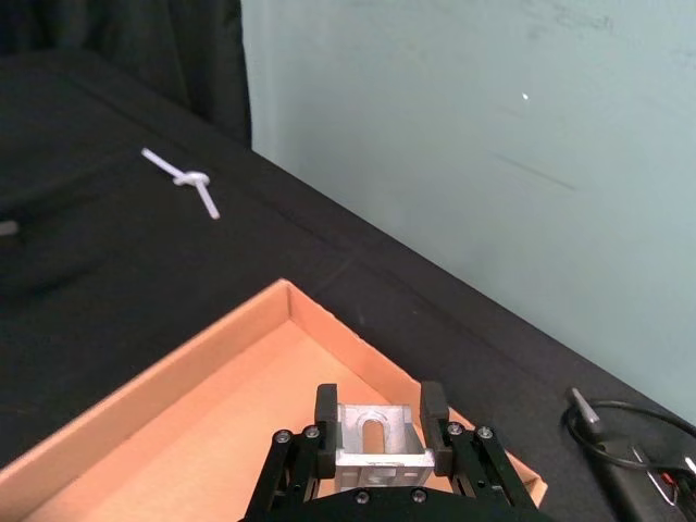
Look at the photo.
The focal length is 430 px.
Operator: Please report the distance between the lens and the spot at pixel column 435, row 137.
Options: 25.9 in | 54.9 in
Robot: 25.9 in
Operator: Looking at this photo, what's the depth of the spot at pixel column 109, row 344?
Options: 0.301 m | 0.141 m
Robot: 0.301 m
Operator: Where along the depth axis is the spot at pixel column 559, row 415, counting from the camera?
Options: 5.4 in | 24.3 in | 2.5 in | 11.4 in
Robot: 11.4 in
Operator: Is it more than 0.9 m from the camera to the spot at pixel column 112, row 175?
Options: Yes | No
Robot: No
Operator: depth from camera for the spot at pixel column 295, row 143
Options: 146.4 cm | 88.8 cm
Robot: 88.8 cm
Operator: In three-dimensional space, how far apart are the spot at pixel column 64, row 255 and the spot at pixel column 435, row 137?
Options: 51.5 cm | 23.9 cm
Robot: 51.5 cm
